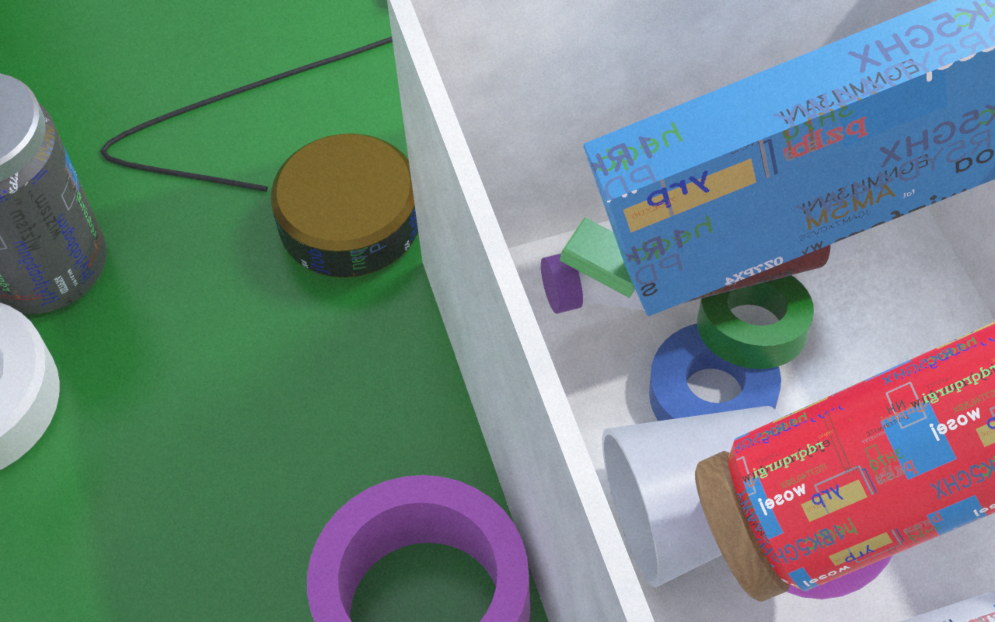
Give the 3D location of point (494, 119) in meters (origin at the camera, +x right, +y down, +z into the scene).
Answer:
(-0.002, -0.099, 0.758)

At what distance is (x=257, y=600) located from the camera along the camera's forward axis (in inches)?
29.44

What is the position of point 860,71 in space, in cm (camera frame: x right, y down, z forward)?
(15.8, -10.4, 64.0)

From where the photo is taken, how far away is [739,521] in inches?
22.71

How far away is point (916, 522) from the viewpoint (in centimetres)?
56.4

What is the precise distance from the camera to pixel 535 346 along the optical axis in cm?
56.6

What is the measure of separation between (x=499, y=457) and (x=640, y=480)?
9.1cm

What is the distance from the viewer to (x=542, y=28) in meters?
0.713

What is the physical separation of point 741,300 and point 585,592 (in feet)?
0.894

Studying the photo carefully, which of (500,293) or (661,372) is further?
(661,372)

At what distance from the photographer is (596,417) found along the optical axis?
79.5 cm

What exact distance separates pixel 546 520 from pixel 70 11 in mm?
541

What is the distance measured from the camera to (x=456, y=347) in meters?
0.803

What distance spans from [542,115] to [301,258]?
17.3cm

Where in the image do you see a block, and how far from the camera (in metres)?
[598, 256], 0.732 metres

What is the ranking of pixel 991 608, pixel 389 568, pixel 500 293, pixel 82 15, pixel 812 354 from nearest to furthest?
pixel 500 293 < pixel 991 608 < pixel 389 568 < pixel 812 354 < pixel 82 15

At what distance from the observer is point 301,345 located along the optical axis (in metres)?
0.829

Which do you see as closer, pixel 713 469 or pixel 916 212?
pixel 713 469
